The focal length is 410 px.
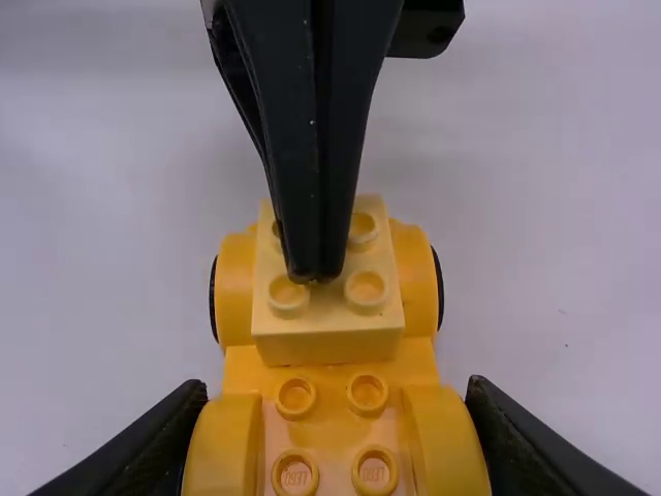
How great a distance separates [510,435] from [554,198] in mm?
120

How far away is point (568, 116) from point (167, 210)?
0.190m

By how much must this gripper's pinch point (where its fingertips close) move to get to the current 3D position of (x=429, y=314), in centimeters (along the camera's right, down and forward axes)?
(2.3, -2.0, 0.3)

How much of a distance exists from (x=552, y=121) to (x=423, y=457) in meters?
0.179

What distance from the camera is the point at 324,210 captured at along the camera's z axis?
78 mm

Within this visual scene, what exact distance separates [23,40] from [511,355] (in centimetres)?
32.9

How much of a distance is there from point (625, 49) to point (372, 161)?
18.4 cm

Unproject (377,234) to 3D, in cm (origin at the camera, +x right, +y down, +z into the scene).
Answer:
(1.0, -0.4, 9.3)

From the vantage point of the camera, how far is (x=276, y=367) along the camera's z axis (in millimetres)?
96

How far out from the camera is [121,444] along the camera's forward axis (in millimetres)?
64

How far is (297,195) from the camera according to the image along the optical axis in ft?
0.247

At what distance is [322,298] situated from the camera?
0.287 feet

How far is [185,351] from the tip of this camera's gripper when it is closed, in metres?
0.053

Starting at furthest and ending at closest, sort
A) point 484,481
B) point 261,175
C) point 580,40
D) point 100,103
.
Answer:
point 580,40, point 100,103, point 261,175, point 484,481

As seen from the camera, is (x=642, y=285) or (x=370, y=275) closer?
(x=370, y=275)

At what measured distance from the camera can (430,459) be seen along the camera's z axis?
0.240 ft

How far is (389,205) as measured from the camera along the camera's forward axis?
0.160 meters

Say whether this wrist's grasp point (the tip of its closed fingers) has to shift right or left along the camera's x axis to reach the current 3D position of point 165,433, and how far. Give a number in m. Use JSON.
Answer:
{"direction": "left", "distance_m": 0.031}

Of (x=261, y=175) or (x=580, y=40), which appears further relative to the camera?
(x=580, y=40)

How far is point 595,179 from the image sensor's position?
167 mm

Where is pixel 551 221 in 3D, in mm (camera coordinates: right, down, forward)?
(83, -12, 153)

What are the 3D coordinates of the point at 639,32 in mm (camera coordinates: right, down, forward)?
(190, -136, 248)

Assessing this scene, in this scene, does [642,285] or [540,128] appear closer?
[642,285]

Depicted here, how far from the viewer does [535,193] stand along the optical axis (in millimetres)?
162

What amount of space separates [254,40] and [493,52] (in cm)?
21.7

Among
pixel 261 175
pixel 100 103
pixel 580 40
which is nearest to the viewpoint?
pixel 261 175

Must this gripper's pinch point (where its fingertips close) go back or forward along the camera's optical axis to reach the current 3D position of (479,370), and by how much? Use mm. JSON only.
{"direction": "forward", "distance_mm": 23}
